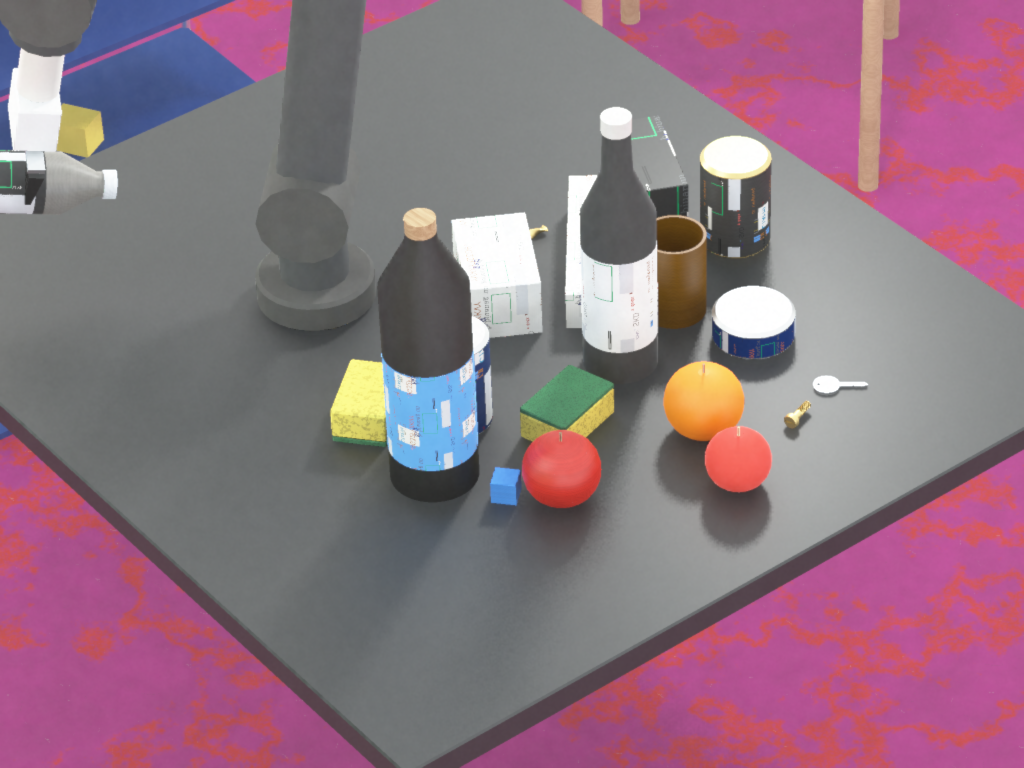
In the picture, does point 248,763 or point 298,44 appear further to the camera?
point 248,763

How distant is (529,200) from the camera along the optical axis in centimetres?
410.3

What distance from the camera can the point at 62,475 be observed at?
12.473 ft

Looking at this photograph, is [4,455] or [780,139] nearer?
[4,455]

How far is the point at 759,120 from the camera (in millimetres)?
5417

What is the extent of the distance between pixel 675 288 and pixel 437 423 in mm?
357

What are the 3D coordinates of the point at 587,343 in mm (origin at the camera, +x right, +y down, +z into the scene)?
(76, -41, 3844)

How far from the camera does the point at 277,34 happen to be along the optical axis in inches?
221.65

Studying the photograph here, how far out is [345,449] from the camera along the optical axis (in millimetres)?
3785

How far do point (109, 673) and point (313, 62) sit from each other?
3.553 ft

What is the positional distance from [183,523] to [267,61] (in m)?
1.966

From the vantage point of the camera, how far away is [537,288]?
3.885 metres

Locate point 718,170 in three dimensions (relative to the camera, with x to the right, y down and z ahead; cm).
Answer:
(21.3, -22.0, 394.6)

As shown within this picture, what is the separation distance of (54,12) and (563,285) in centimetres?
62.8

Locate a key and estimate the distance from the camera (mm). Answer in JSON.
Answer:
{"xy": [833, 385], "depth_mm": 3833}

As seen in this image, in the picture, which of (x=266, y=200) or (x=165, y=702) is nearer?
(x=266, y=200)

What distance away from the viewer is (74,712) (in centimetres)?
451.2

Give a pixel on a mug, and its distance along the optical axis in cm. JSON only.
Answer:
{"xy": [681, 271], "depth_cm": 387.4}

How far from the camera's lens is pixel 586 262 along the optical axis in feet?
12.396
